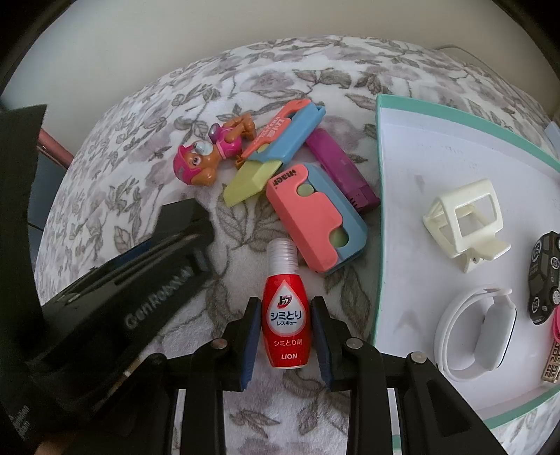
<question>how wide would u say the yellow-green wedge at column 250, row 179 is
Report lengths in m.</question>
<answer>0.039m</answer>
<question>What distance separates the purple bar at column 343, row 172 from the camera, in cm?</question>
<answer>14.0cm</answer>
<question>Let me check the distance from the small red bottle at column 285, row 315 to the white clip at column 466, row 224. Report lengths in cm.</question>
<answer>13.7cm</answer>
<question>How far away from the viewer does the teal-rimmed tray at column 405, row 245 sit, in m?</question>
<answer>0.120m</answer>
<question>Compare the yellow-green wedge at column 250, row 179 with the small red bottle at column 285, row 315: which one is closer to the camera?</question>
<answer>the small red bottle</answer>
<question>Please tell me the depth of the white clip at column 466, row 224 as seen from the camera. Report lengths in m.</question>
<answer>0.111m</answer>
